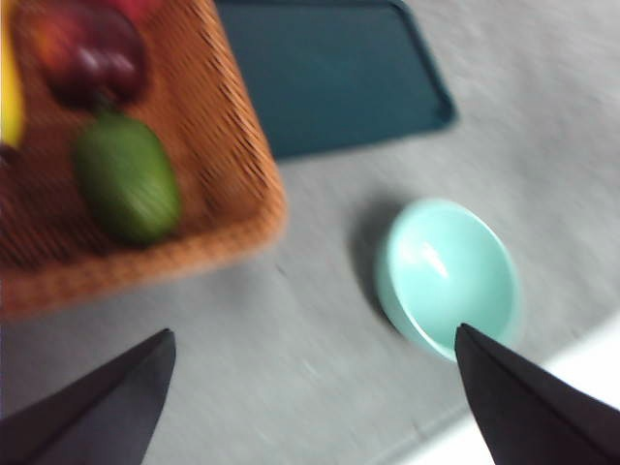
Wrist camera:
Does the left side of the frame lie nearer to the avocado than the right side does?
yes

To drag the avocado away from the centre of the photo, which way should it be pulled, right or left?
left

